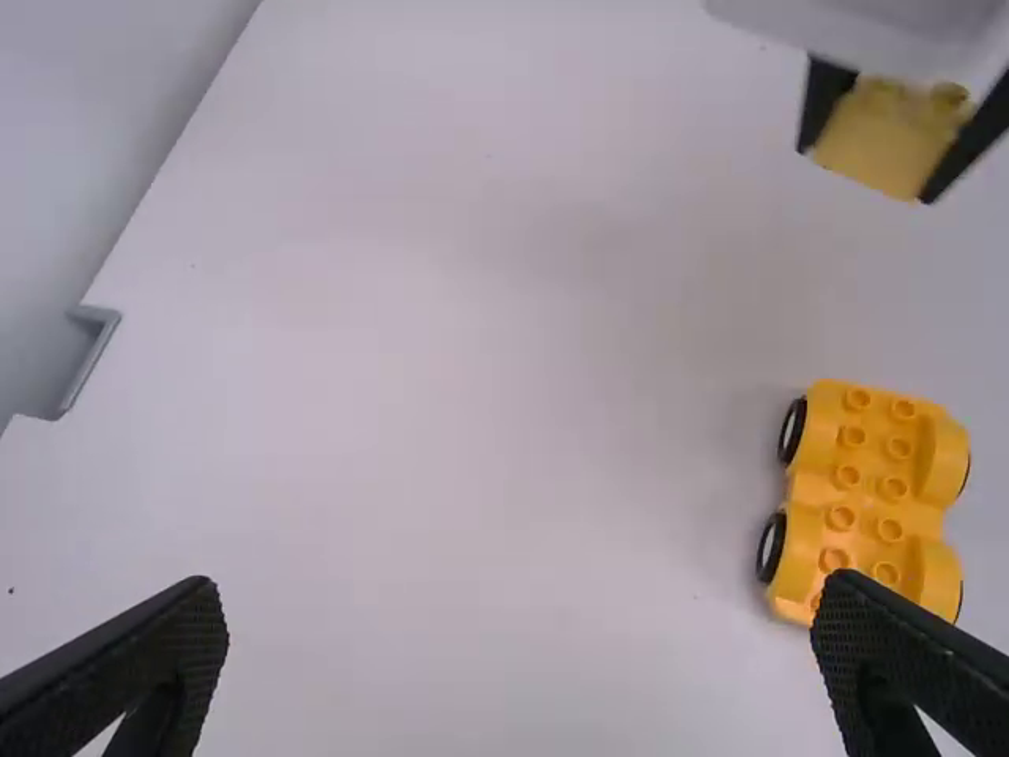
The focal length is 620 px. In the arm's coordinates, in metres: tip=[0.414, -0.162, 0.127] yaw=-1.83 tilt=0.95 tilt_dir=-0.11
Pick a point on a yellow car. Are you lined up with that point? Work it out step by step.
Yellow car: at (874, 458)
Spot straight below the gripper: (601, 662)
Error right in the image ≈ 0.109 m
Error up in the image ≈ 0.068 m
Image right, in the arm's axes = (cos(yaw), sin(yaw)) = (cos(-1.83), sin(-1.83)) = (-0.256, -0.967)
Image up, in the arm's axes = (-sin(yaw), cos(yaw)) = (0.967, -0.256)
Move = error right × image right + error up × image up = 0.109 × (-0.256, -0.967) + 0.068 × (0.967, -0.256) = (0.038, -0.123) m
Target = tip + move = (0.414, -0.162) + (0.038, -0.123) = (0.452, -0.285) m
Distance to move = √(0.038² + (-0.123)²) = 0.129 m
Lined up (within 0.02 m)? 0.129 ≥ 0.02, so no
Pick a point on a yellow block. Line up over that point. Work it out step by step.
Yellow block: at (888, 133)
Spot straight below the gripper: (601, 662)
Error right in the image ≈ 0.098 m
Error up in the image ≈ 0.127 m
Image right, in the arm's axes = (cos(yaw), sin(yaw)) = (cos(-1.83), sin(-1.83)) = (-0.256, -0.967)
Image up, in the arm's axes = (-sin(yaw), cos(yaw)) = (0.967, -0.256)
Move = error right × image right + error up × image up = 0.098 × (-0.256, -0.967) + 0.127 × (0.967, -0.256) = (0.098, -0.127) m
Target = tip + move = (0.414, -0.162) + (0.098, -0.127) = (0.512, -0.289) m
Distance to move = √(0.098² + (-0.127)²) = 0.160 m
Lined up before moving (within 0.02 m)? 0.160 ≥ 0.02, so no
